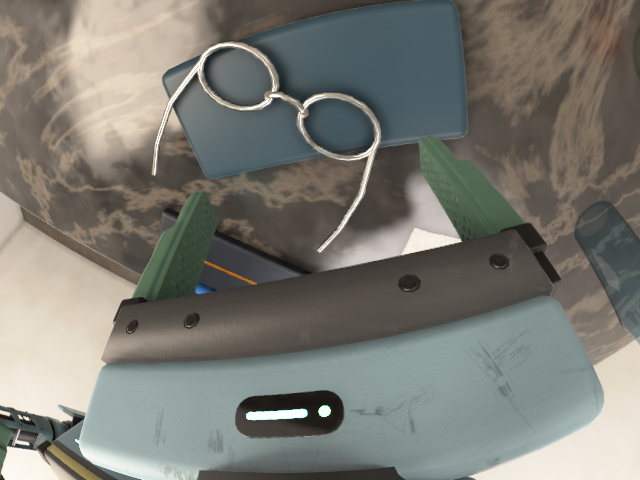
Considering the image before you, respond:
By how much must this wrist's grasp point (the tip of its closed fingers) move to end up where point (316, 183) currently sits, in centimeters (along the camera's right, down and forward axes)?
(0.1, -1.7, 10.1)

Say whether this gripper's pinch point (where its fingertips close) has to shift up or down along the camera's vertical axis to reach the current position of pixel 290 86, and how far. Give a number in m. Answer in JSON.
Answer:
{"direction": "up", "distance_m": 0.064}

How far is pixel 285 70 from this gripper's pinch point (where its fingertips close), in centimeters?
7.5

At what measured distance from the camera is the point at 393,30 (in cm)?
14.0

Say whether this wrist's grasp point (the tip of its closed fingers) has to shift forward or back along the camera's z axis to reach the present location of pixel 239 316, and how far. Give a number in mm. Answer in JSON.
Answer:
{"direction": "back", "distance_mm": 85}

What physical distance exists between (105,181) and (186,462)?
325 mm

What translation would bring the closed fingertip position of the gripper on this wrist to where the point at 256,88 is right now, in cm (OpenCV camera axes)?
(-3.6, -6.5, 2.3)

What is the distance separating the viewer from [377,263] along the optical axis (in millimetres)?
66

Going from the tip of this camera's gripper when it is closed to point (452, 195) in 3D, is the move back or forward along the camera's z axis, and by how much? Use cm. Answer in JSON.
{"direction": "back", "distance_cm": 4.3}

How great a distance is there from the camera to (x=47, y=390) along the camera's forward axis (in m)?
1.04

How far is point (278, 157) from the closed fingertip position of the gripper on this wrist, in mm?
67

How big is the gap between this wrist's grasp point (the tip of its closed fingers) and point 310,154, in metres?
0.06

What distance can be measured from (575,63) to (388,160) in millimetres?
178

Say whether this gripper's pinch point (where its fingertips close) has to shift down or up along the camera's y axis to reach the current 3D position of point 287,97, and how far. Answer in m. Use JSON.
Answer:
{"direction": "up", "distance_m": 0.054}

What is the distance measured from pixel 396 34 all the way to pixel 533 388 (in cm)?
17.6

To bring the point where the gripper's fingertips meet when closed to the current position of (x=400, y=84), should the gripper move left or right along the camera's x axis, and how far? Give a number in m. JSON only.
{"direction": "right", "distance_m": 0.053}

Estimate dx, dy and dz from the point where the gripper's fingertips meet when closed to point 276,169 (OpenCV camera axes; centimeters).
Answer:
(-3.2, -2.8, 9.5)

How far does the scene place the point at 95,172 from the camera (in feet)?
0.85

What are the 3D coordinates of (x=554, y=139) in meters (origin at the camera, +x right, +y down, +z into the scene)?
(0.194, -0.083, 0.190)

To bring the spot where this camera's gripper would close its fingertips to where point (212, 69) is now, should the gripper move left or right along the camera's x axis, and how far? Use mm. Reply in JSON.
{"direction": "left", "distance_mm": 64}
